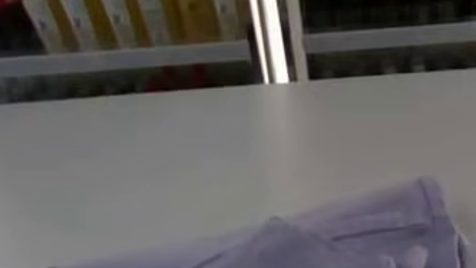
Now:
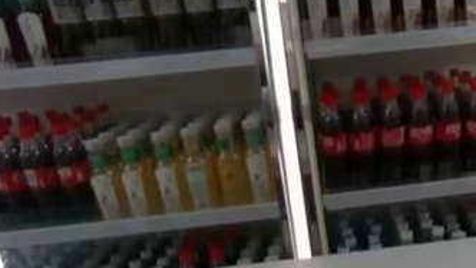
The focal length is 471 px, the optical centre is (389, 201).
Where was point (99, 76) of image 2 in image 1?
out of view
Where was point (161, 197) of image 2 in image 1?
[111, 27]
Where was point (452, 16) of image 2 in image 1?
out of view
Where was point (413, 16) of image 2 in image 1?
out of view
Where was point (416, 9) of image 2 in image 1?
out of view
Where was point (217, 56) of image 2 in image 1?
out of view
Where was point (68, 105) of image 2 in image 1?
out of view
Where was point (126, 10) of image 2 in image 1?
out of view
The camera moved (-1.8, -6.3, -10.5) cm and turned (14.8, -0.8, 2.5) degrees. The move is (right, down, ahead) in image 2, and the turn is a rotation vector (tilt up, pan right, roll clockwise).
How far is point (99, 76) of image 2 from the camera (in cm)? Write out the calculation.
Same point in image 1: out of view, so can't triangulate
Depth: about 103.6 cm
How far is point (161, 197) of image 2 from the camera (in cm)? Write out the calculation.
Same point in image 1: (111, 27)
Lens distortion: small
Without the rotation = (111, 27) rotated by (-14.8, 0.8, -2.5) degrees = (130, 168)
Disparity in x = 130 - 161 = -31 px
Pixels from centre = 130 - 389 = -259 px
Depth = (focal length * move right - pixels from centre * move ahead) / disparity = (471 * (-1.8) - (-259) * (-10.5)) / (-31) = (-847.8 - 2719.5) / (-31) = -3567.3 / (-31) = 115.1 cm
